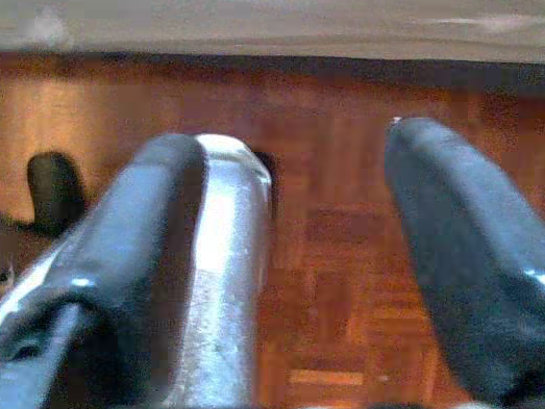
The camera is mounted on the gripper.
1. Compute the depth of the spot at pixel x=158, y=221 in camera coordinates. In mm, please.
63
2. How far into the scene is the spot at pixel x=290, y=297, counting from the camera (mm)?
715
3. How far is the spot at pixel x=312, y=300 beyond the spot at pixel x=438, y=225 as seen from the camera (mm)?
645
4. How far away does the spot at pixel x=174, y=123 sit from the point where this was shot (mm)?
640
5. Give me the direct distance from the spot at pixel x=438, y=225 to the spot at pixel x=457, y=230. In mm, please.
7
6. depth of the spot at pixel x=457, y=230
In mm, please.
63
